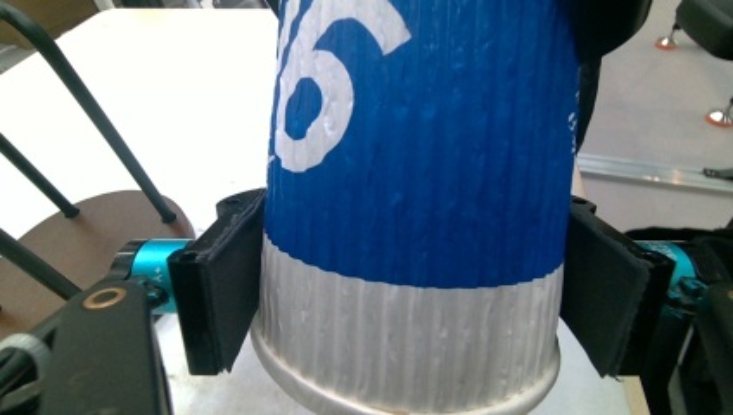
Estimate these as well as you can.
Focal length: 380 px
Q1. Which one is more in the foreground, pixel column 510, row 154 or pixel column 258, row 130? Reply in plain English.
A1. Of pixel column 510, row 154 and pixel column 258, row 130, nearest the camera position is pixel column 510, row 154.

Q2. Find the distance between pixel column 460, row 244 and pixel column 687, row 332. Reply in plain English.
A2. The real-world distance between pixel column 460, row 244 and pixel column 687, row 332 is approximately 0.046 metres.

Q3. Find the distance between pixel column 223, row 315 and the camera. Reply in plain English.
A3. From the lens, pixel column 223, row 315 is about 0.075 metres away.

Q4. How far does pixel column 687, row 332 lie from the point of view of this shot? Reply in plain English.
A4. The photo places pixel column 687, row 332 at a depth of 0.067 metres.

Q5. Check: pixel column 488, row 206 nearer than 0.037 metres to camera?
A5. no

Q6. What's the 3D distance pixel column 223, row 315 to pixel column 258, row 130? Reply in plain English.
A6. Taking depth into account, pixel column 223, row 315 and pixel column 258, row 130 are 0.241 metres apart.

